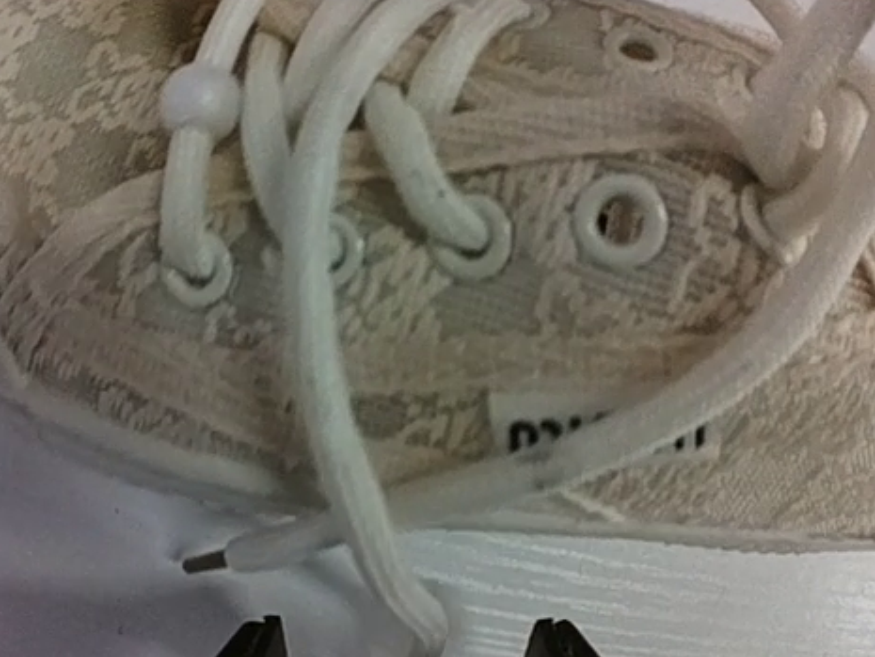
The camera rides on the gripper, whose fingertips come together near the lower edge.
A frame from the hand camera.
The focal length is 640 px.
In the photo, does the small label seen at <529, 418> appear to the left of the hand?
No.

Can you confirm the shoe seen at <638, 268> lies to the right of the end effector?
Yes.

